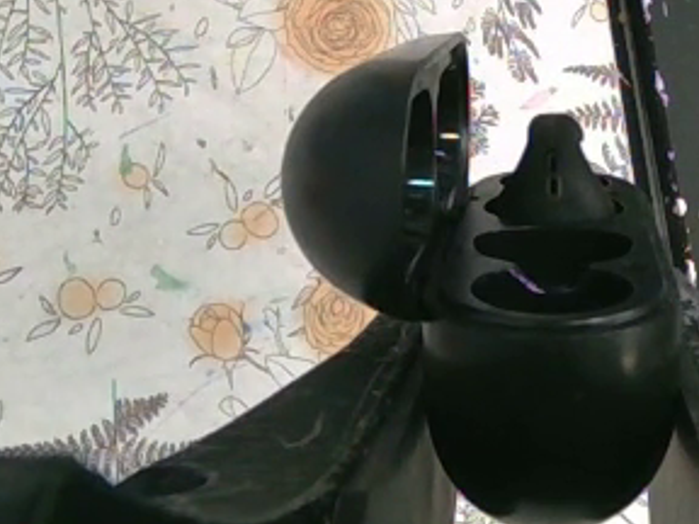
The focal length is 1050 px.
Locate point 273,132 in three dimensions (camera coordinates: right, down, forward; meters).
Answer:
(-0.025, -0.045, 0.371)

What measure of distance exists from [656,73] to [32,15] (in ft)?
0.74

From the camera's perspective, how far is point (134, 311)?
0.35 metres

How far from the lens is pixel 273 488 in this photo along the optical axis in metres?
0.07

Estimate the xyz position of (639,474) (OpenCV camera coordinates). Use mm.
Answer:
(26, 19, 94)

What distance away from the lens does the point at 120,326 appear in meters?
0.35

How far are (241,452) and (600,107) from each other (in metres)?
0.33

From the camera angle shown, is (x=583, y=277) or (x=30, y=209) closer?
(x=583, y=277)

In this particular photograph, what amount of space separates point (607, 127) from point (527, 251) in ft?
0.97

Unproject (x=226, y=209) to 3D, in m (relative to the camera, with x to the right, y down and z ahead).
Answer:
(-0.039, -0.018, 0.364)

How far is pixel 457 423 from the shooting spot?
92mm

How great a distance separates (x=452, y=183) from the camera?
4.58 inches

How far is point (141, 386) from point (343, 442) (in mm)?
272

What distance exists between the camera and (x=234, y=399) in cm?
35.3

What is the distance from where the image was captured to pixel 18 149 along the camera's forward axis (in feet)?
1.17

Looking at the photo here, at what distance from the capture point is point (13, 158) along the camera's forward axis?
1.173ft

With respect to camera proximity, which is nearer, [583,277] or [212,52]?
[583,277]

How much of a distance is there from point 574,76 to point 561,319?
1.051 feet

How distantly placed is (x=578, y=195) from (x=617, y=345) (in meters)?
0.03

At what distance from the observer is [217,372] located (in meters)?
0.35
